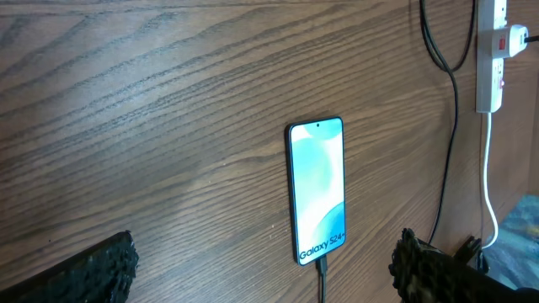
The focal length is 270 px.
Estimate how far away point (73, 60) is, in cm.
17.0
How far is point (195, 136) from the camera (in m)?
0.220
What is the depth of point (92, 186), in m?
0.184
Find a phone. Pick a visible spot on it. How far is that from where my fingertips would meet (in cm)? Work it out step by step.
Where the fingertips would meet: pixel (267, 248), depth ~ 9.5 cm
Phone: pixel (313, 137), depth ~ 28.2 cm
Forward = object depth - fingertip depth = 28.2 - 9.5 = 18.7 cm
Right of the fingertips ~ 4.6 cm
Down from the fingertips ~ -4.9 cm
Straight-line distance = sqrt(forward**2 + right**2 + down**2) = sqrt(18.7**2 + 4.6**2 + (-4.9)**2) = 19.9 cm
